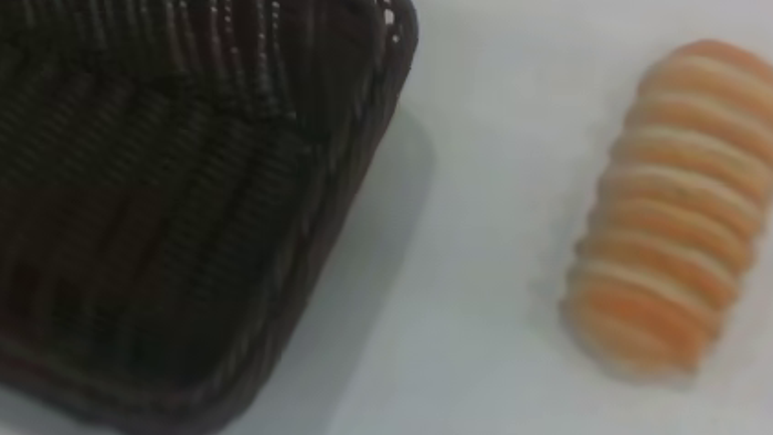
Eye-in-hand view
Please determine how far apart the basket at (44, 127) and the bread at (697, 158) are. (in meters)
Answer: They're about 0.289 meters apart.
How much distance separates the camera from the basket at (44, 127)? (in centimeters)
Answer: Roughly 52.7 centimeters.
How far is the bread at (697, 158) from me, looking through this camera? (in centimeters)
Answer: Approximately 43.6 centimeters.
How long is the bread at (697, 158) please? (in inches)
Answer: It comes to about 5.7 inches.
